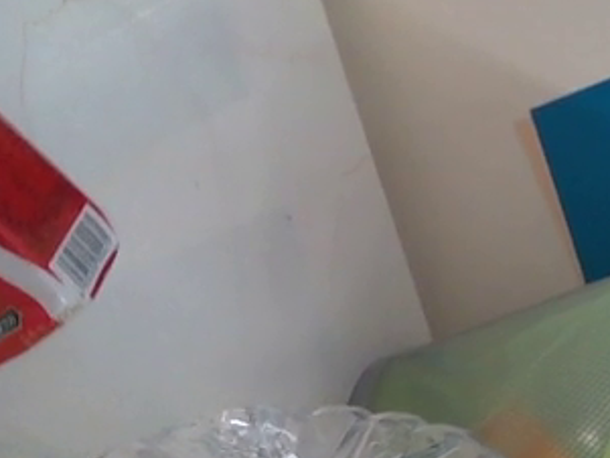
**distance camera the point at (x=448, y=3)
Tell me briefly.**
Roughly 676 mm from the viewpoint.

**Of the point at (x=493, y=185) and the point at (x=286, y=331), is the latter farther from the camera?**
No.

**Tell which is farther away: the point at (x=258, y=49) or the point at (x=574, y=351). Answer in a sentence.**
The point at (x=258, y=49) is further.

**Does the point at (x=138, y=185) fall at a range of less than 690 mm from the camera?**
Yes.

